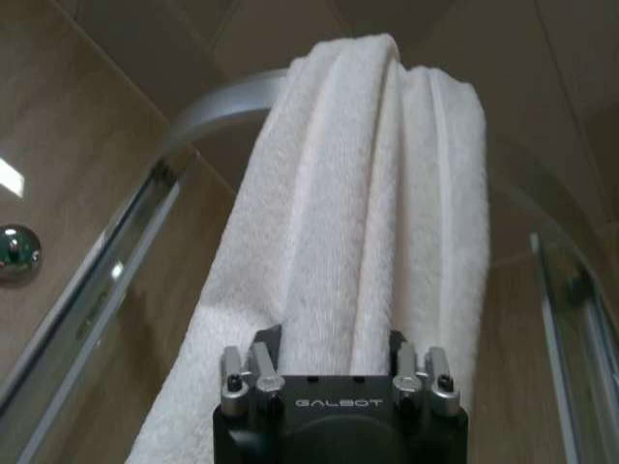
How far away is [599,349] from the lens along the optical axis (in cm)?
38.2

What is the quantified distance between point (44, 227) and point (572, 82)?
1150 millimetres

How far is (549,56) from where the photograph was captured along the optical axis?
607mm

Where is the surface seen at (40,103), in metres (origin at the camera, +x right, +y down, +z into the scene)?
(-0.667, -0.244, 0.771)

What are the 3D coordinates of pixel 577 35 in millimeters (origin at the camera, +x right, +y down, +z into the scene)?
(483, -276, 576)

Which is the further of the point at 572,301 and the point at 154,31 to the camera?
the point at 154,31

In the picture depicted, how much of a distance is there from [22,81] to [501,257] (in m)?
1.326

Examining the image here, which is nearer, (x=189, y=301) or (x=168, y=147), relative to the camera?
(x=168, y=147)

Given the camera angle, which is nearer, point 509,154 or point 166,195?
point 509,154

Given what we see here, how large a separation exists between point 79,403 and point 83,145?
0.478 metres

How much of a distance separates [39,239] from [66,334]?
47.1 cm

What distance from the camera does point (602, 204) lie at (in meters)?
0.750

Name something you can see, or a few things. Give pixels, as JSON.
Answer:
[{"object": "towel", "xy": [358, 193]}]

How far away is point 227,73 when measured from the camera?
2.672ft

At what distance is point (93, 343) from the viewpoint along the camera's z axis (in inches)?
14.20

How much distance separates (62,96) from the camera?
80.7 centimetres

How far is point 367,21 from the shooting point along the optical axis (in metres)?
0.661

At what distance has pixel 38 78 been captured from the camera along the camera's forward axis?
78.0 centimetres
